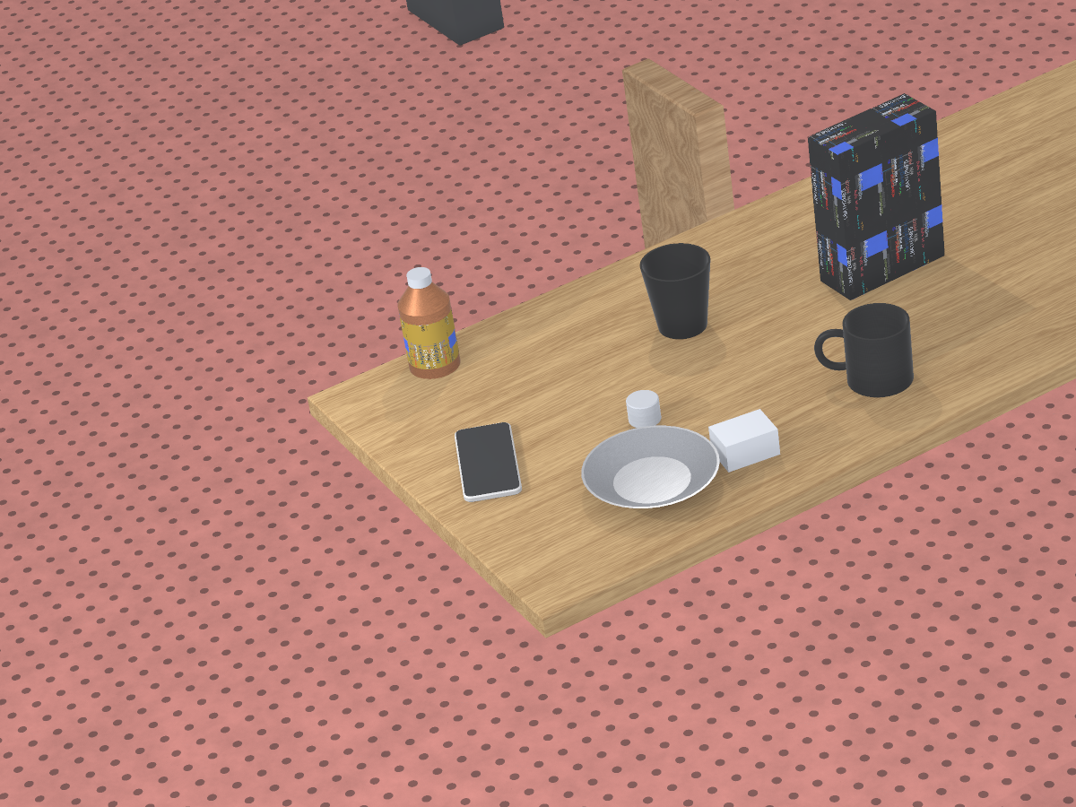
| the block at (745, 440) width | 0.07m |
| the box at (877, 195) span across | 0.17m |
| true width of the bottle | 0.06m |
| the bottle depth | 3.65m |
| the cylinder distance from lens | 3.53m |
